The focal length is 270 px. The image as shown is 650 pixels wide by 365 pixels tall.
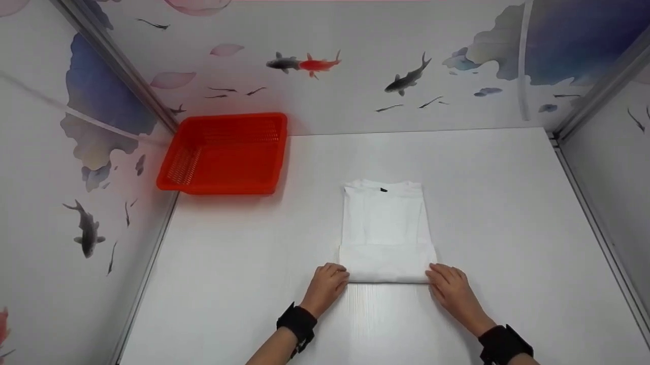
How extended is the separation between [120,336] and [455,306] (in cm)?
81.8

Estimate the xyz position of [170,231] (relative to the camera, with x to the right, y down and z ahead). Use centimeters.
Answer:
(-42.5, 14.1, 76.7)

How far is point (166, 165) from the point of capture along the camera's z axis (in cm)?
77.5

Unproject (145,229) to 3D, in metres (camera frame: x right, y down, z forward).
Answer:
(-0.507, 0.137, 0.782)

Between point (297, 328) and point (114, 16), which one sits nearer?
point (297, 328)

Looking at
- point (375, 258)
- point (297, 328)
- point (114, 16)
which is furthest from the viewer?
point (114, 16)

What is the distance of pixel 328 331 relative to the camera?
0.60 meters

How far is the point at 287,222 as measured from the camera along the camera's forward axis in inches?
29.34

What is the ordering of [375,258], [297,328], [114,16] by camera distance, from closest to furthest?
[297,328] < [375,258] < [114,16]

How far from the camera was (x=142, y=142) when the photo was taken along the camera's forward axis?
2.548 ft

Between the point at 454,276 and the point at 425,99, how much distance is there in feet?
1.56

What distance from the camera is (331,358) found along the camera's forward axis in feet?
1.88

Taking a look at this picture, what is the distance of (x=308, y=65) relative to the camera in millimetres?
688

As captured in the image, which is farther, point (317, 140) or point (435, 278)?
point (317, 140)

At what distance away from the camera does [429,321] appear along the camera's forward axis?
58.9 cm

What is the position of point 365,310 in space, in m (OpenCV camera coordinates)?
(0.104, 0.293, 0.614)

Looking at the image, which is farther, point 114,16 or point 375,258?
point 114,16

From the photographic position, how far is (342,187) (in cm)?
77.4

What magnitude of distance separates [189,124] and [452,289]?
0.83 metres

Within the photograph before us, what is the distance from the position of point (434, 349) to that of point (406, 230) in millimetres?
259

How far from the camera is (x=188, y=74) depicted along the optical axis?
2.442ft

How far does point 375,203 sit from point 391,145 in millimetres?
206

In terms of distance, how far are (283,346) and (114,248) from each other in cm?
52.2
